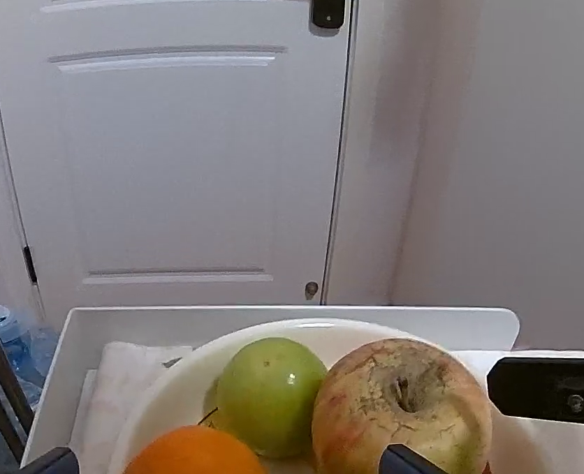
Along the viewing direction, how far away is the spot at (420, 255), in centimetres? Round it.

about 123 centimetres

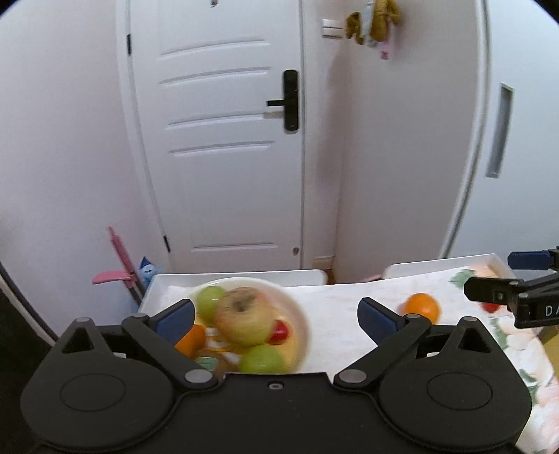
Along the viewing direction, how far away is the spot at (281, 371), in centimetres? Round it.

about 26 centimetres

